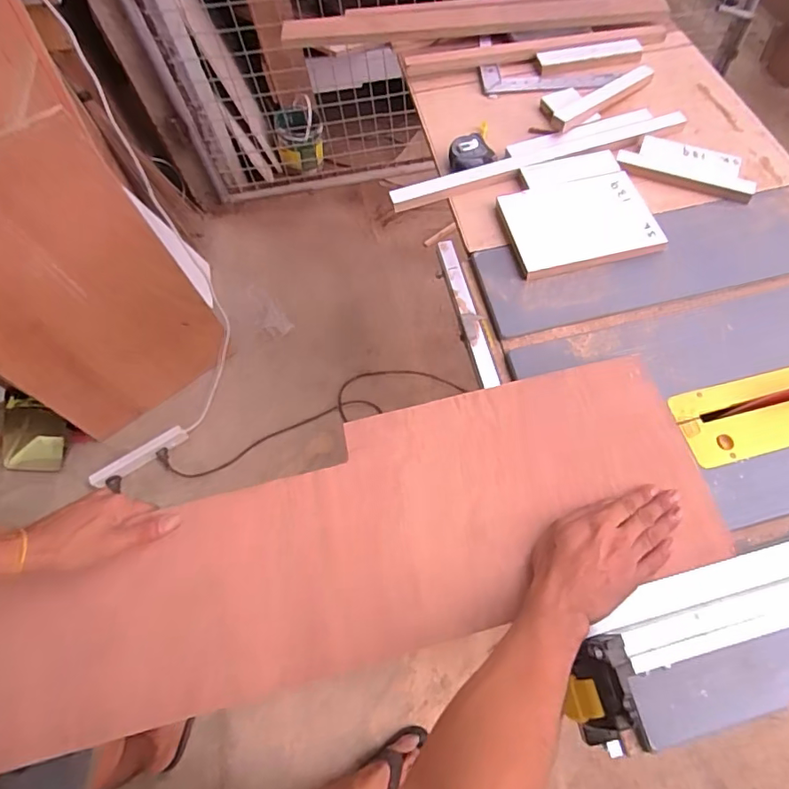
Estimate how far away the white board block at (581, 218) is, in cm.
75.5
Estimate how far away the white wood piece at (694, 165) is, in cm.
80.9
